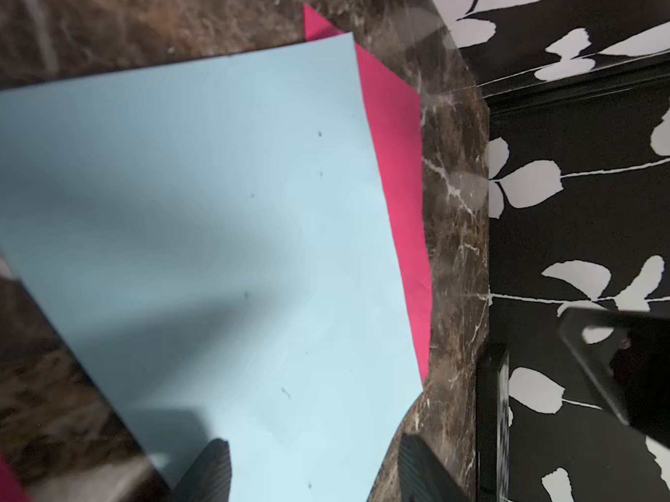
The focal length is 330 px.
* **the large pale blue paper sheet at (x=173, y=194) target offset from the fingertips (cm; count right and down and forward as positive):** -3.7, -6.3, 2.5
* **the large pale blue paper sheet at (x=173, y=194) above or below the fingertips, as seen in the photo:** above
